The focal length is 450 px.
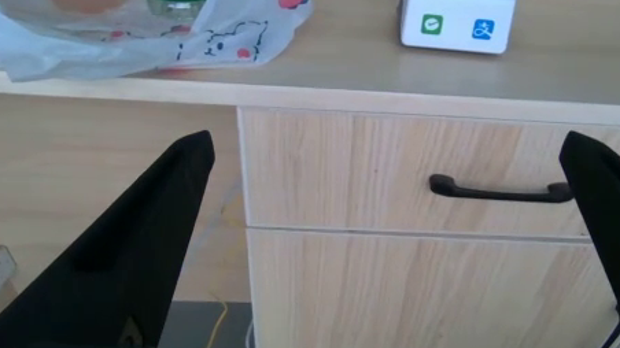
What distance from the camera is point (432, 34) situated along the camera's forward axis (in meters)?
0.386

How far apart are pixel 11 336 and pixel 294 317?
0.470m

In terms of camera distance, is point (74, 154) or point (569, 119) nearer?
point (569, 119)

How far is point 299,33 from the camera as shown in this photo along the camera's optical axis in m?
0.418

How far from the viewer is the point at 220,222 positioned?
1.067 metres

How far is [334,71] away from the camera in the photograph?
0.356 metres

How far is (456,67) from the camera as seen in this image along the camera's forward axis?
1.219ft

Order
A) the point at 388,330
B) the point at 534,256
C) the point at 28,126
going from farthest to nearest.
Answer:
the point at 28,126 > the point at 388,330 > the point at 534,256

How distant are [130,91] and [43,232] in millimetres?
1012

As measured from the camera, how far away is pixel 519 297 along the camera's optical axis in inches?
19.13

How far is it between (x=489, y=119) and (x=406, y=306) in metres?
0.250

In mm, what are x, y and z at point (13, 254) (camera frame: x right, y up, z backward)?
(-764, -207, -1246)

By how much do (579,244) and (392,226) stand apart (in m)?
0.197

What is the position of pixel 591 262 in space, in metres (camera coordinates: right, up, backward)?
(0.302, -0.095, -0.448)

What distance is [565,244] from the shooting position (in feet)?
1.415

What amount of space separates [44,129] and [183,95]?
766 mm

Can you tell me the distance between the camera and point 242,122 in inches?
14.09

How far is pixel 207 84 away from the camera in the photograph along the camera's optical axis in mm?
334

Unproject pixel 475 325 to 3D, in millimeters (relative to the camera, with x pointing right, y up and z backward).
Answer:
(199, -182, -520)

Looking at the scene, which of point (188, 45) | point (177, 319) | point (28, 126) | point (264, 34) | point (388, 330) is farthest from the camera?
point (177, 319)

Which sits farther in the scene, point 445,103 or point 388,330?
point 388,330

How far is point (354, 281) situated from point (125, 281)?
0.413 m
